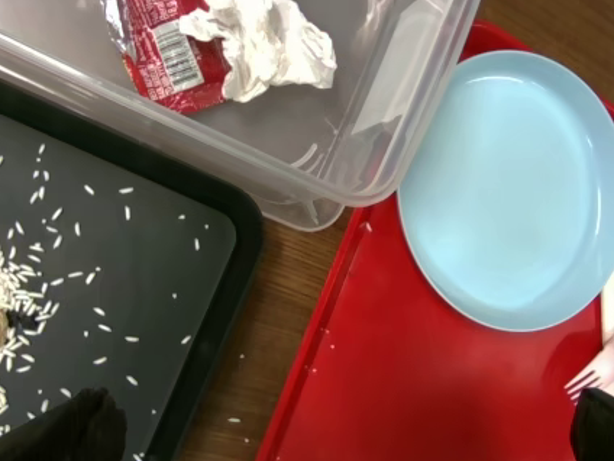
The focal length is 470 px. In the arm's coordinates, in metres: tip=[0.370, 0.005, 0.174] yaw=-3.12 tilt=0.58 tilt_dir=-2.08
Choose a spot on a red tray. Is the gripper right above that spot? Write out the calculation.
Red tray: at (423, 416)
Spot straight below the gripper: (245, 315)
Gap right in the image ~ 0.116 m
Gap up in the image ~ -0.068 m
Image right, in the arm's axes = (cos(yaw), sin(yaw)) = (cos(-3.12), sin(-3.12)) = (-1.000, -0.022)
Image up, in the arm's axes = (-sin(yaw), cos(yaw)) = (0.022, -1.000)
Move = gap right * image right + gap up * image up = 0.116 * (-1.000, -0.022) + (-0.068) * (0.022, -1.000) = (-0.117, 0.065) m
Goal = tip + move = (0.370, 0.005) + (-0.117, 0.065) = (0.253, 0.070) m
Length of the move = sqrt((-0.117)**2 + 0.065**2) = 0.134 m
Lined up (within 0.02 m)? 0.134 >= 0.02, so no
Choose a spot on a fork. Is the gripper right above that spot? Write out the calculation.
Fork: at (600, 373)
Spot straight below the gripper: (245, 315)
Gap right in the image ~ 0.243 m
Gap up in the image ~ -0.043 m
Image right, in the arm's axes = (cos(yaw), sin(yaw)) = (cos(-3.12), sin(-3.12)) = (-1.000, -0.022)
Image up, in the arm's axes = (-sin(yaw), cos(yaw)) = (0.022, -1.000)
Move = gap right * image right + gap up * image up = 0.243 * (-1.000, -0.022) + (-0.043) * (0.022, -1.000) = (-0.244, 0.038) m
Goal = tip + move = (0.370, 0.005) + (-0.244, 0.038) = (0.126, 0.043) m
Length of the move = sqrt((-0.244)**2 + 0.038**2) = 0.247 m
Lined up (within 0.02 m)? 0.247 >= 0.02, so no
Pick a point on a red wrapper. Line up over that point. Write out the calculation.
Red wrapper: at (178, 68)
Spot straight below the gripper: (245, 315)
Gap right in the image ~ -0.039 m
Gap up in the image ~ 0.131 m
Image right, in the arm's axes = (cos(yaw), sin(yaw)) = (cos(-3.12), sin(-3.12)) = (-1.000, -0.022)
Image up, in the arm's axes = (-sin(yaw), cos(yaw)) = (0.022, -1.000)
Move = gap right * image right + gap up * image up = -0.039 * (-1.000, -0.022) + 0.131 * (0.022, -1.000) = (0.042, -0.130) m
Goal = tip + move = (0.370, 0.005) + (0.042, -0.130) = (0.412, -0.125) m
Length of the move = sqrt(0.042**2 + (-0.130)**2) = 0.137 m
Lined up already (within 0.02 m)? 0.137 >= 0.02, so no
